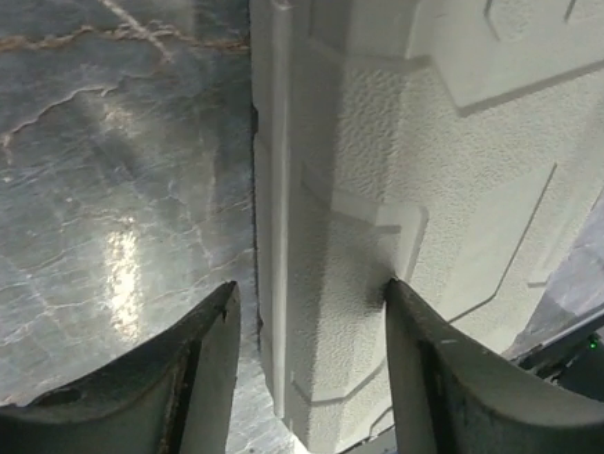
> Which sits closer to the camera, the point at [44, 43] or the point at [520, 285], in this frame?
The point at [44, 43]
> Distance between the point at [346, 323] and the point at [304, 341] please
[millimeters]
Approximately 16 millimetres
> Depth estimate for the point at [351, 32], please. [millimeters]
Approximately 91 millimetres
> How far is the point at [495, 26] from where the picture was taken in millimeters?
Approximately 100 millimetres
